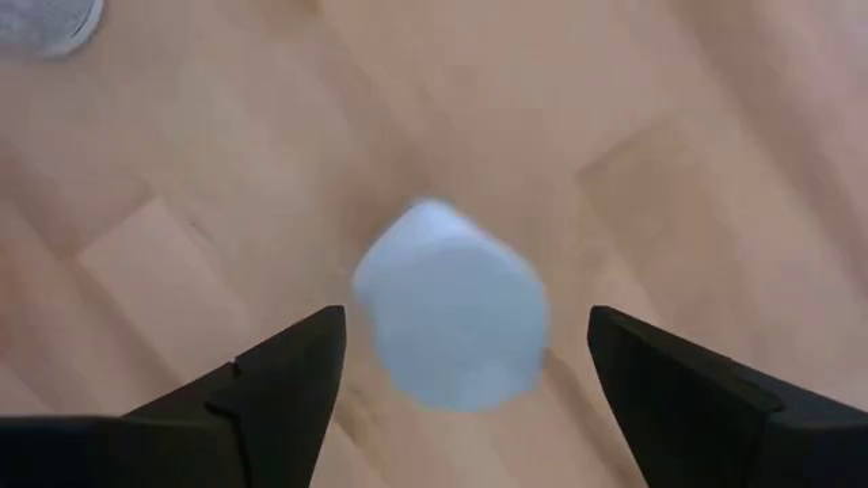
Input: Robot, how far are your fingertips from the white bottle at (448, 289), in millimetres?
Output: ~10 mm
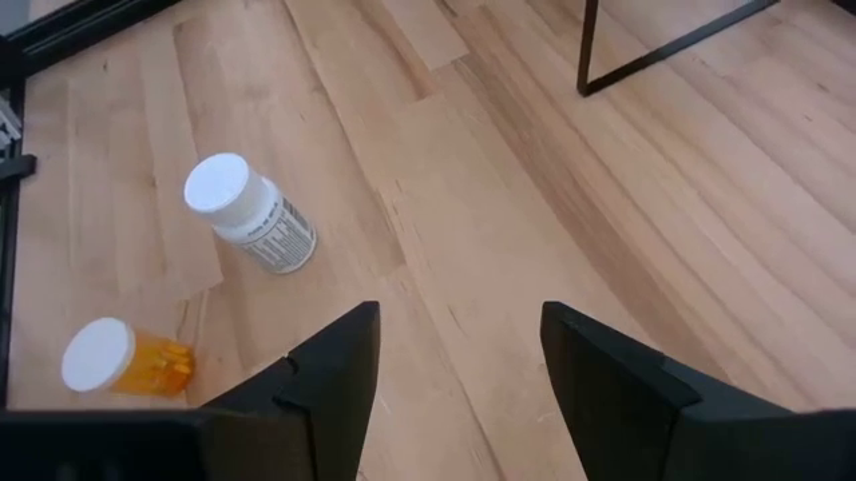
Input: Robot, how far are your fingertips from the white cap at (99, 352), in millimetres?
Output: ~264 mm
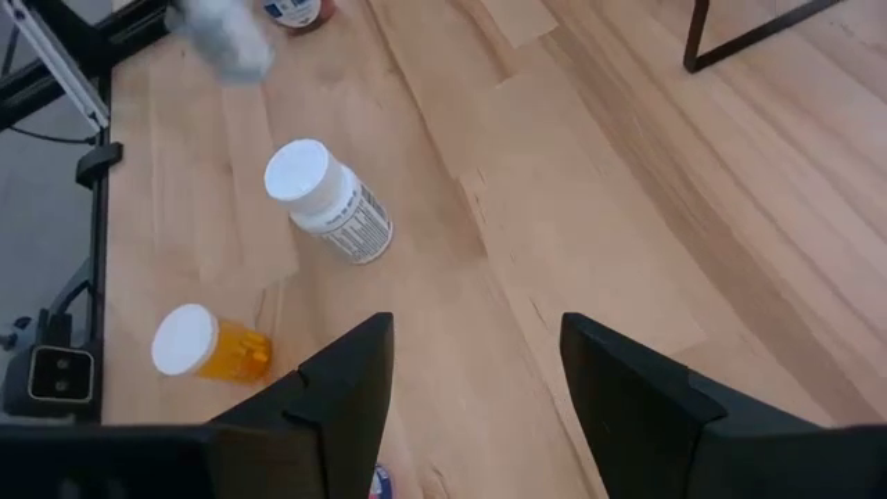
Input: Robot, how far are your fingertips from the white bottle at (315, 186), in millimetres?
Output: ~180 mm
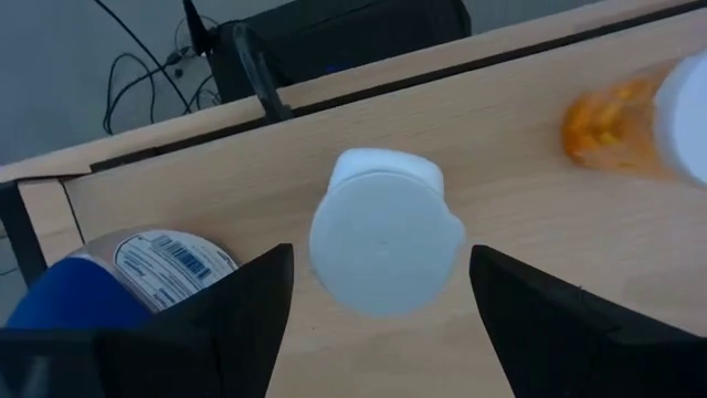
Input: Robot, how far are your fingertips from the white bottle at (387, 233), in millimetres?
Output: ~21 mm
